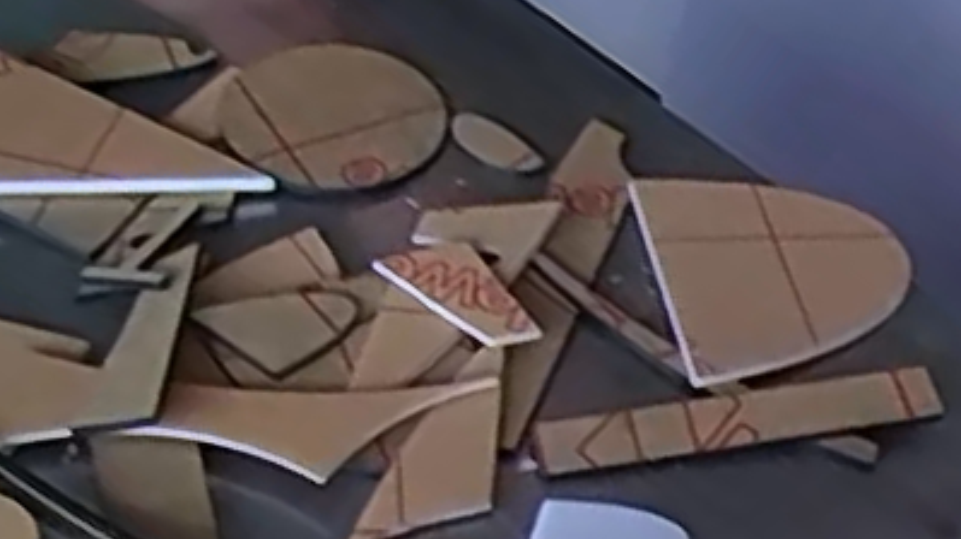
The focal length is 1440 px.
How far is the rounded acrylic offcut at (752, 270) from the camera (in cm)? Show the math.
Edges: (649, 262), (911, 263)
True size ≈ 7.6 cm
Size in the image = √((911 - 649)² + (263 - 262)²) = 262 px
Distance from the camera = focal length × true size / size in the image = 1440 × 7.6 / 262 = 41.8 cm
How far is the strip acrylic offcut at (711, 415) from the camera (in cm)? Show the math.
Edges: (534, 452), (938, 392)
True size ≈ 10.8 cm
Size in the image = √((938 - 534)² + (452 - 392)²) = 408 px
Distance from the camera = focal length × true size / size in the image = 1440 × 10.8 / 408 = 38.1 cm
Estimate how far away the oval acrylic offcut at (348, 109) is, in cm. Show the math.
Edges: (217, 119), (449, 119)
True size ≈ 7.5 cm
Size in the image = 449 - 217 = 232 px
Distance from the camera = focal length × true size / size in the image = 1440 × 7.5 / 232 = 46.6 cm
